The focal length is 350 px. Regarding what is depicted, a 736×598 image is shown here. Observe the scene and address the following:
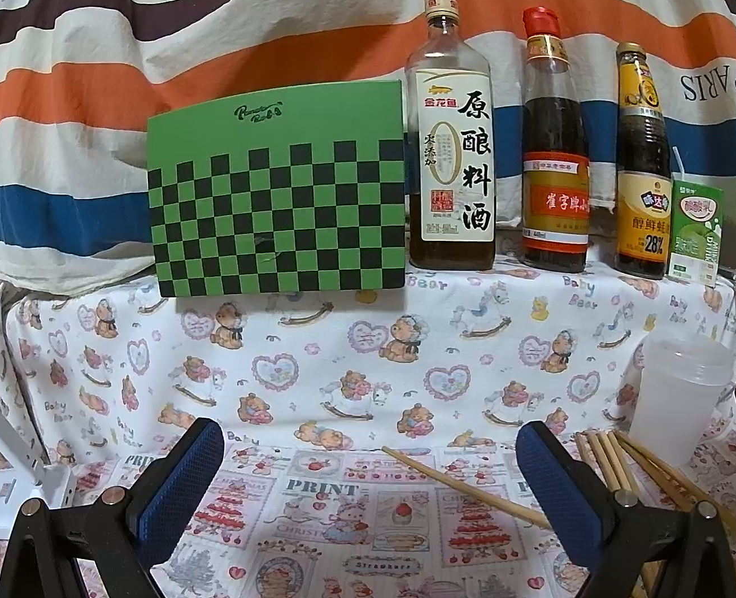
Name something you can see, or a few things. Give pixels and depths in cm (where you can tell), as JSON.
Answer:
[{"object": "green checkered box", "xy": [279, 193], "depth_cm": 20.1}, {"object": "bear-print cloth", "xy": [347, 362], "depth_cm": 25.5}, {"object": "milk carton", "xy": [695, 232]}, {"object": "striped cloth", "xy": [87, 57]}]

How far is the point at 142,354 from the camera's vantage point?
0.825ft

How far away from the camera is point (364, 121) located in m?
0.188

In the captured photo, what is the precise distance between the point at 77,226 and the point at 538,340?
1.420 ft

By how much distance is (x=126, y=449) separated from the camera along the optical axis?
0.873ft

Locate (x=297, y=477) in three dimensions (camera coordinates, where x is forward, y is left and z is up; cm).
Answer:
(24.0, 5.5, -13.8)

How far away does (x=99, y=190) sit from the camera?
0.240 metres

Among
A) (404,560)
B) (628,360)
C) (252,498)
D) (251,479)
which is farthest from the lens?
(628,360)

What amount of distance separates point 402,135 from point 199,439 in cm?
18.6

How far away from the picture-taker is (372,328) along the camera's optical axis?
9.78 inches

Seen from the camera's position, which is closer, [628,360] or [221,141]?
[221,141]

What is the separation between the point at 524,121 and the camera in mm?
257

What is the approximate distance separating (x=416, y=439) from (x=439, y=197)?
0.197m

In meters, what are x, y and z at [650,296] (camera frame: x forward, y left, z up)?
(0.237, -0.255, 0.007)

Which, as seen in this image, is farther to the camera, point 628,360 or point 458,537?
point 628,360

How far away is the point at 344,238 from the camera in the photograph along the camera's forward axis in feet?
0.688

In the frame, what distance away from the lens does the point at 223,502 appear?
0.206 m

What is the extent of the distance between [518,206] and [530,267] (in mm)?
60
